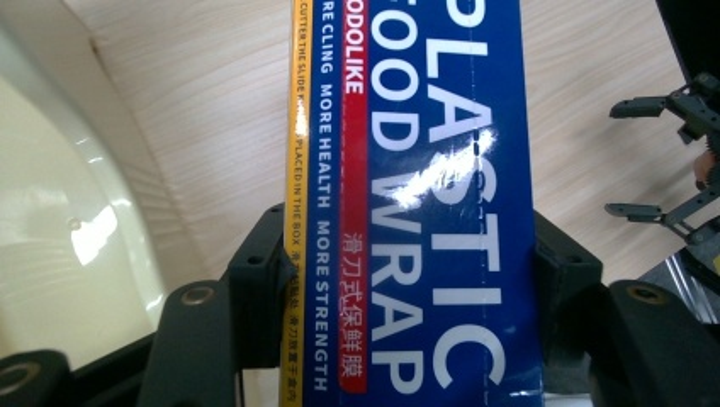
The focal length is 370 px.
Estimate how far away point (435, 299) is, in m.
0.078
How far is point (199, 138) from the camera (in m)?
0.301
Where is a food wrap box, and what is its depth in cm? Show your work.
Pixel: (411, 329)
Edges: (286, 203), (530, 203)
Size in the image = 530 - 286 = 244 px
True size ≈ 5.5 cm
Depth = focal length × true size / size in the image = 370 × 5.5 / 244 = 8.3 cm
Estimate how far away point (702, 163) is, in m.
0.337
